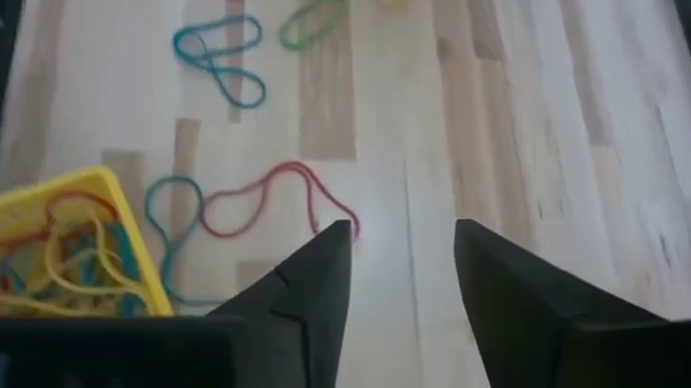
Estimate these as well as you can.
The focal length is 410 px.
The camera sees the yellow bin located at column 6, row 217 at a depth of 201 mm.
To bring the tool in line with the yellow bin located at column 6, row 217, nudge it left.
